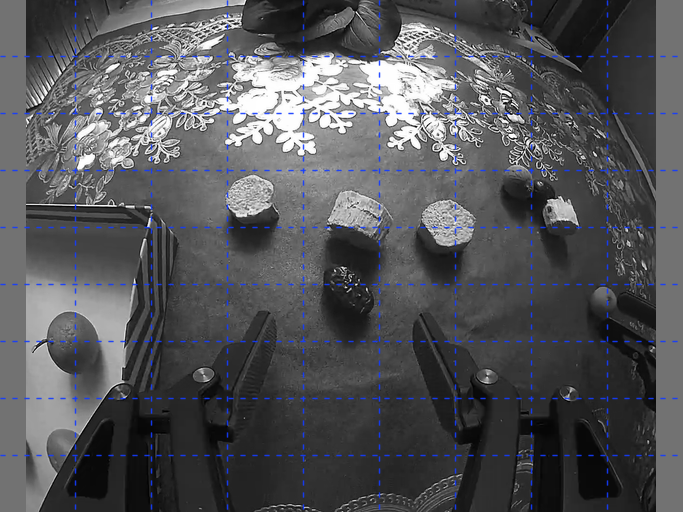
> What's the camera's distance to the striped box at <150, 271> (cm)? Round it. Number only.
11
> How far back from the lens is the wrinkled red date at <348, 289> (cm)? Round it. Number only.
14
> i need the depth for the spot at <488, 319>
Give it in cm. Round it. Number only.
16
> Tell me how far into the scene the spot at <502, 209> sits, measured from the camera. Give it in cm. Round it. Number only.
19
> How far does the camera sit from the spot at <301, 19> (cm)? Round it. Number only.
21
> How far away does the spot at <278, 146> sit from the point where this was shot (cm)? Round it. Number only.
18
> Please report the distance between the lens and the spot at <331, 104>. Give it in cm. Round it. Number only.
19
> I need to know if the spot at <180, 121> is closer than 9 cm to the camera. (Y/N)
N
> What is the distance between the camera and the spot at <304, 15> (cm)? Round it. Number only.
20
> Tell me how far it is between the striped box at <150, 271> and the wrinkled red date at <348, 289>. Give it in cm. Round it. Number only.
9
